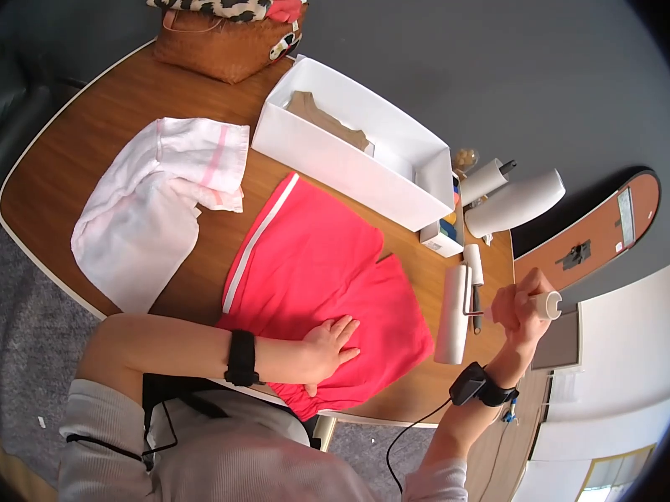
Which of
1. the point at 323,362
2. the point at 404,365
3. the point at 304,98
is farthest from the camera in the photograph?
the point at 304,98

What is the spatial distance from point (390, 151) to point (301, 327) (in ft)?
1.470

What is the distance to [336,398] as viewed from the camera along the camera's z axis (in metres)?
0.344

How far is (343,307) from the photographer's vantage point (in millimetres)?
392

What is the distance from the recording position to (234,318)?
308mm

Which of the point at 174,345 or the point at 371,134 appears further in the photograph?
the point at 371,134

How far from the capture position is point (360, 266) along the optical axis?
42.9 cm

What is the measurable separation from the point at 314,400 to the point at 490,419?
0.854ft

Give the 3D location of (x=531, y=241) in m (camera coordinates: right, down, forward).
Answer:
(0.807, -0.032, 0.825)

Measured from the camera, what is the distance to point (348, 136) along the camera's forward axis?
1.666ft

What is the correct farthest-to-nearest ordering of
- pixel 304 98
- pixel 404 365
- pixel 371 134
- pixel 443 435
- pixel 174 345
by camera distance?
pixel 371 134 → pixel 304 98 → pixel 404 365 → pixel 443 435 → pixel 174 345

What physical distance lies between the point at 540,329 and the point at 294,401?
1.009 feet

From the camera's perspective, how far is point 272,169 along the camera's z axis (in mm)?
411

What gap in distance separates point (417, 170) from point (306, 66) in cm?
36.1

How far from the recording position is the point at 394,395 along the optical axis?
39.4 centimetres

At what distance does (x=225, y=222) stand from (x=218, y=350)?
7.82 inches

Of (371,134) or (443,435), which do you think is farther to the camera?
(371,134)

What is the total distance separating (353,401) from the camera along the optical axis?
34.7cm

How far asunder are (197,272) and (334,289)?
0.202m

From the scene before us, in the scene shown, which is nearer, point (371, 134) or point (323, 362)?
point (323, 362)

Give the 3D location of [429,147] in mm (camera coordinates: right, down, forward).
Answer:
(224, -239, 539)

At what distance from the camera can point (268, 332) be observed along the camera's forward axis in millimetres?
324

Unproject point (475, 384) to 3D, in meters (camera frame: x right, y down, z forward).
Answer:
(0.173, 0.162, 0.248)
